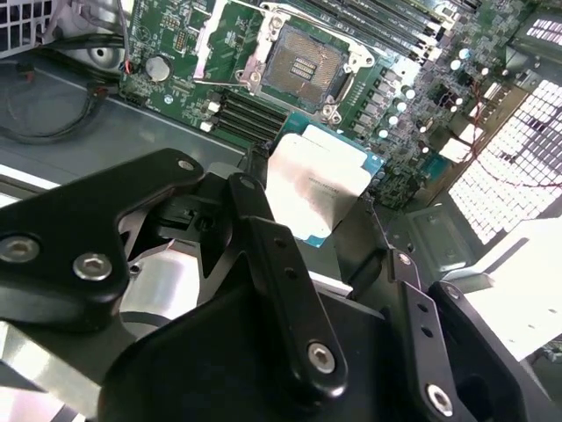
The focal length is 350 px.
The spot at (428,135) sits 13 inches from the camera.
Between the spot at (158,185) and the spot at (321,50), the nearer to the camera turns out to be the spot at (158,185).
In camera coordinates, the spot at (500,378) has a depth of 3 inches.
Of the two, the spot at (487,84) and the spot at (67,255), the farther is the spot at (487,84).
